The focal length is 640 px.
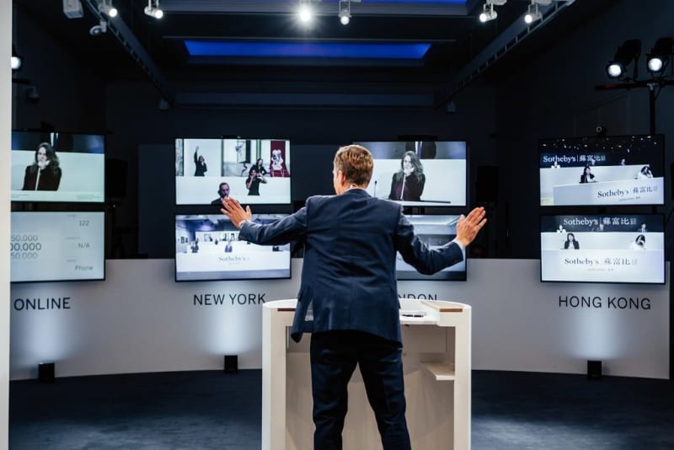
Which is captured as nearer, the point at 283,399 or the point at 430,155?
the point at 283,399

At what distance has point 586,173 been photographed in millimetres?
5762

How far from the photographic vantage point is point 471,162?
40.0ft

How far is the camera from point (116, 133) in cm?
1188

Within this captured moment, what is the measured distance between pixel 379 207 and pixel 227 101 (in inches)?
373

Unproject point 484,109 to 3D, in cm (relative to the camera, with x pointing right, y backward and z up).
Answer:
(282, -1236, 221)

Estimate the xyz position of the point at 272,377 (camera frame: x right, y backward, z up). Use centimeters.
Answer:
(-27, -274, -65)

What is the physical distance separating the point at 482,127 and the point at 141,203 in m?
6.43

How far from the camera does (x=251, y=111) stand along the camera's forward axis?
12.0 m

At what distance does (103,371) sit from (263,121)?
701cm

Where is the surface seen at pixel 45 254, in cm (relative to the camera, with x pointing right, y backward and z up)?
(-248, -549, -25)

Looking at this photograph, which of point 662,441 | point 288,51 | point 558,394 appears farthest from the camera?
point 288,51

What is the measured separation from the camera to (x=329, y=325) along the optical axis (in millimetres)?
2303

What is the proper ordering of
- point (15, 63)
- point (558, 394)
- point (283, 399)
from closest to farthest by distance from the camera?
point (283, 399), point (558, 394), point (15, 63)

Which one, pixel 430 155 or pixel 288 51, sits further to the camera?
pixel 288 51

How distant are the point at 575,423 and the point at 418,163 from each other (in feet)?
8.44

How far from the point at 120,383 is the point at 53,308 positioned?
0.92 m

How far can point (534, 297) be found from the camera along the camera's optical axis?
602 cm

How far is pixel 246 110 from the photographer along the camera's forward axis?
11992mm

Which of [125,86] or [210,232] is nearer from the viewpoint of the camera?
[210,232]

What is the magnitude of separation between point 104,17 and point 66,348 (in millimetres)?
3236

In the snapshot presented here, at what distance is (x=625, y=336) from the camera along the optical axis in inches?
229

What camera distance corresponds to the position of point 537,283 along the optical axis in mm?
6020
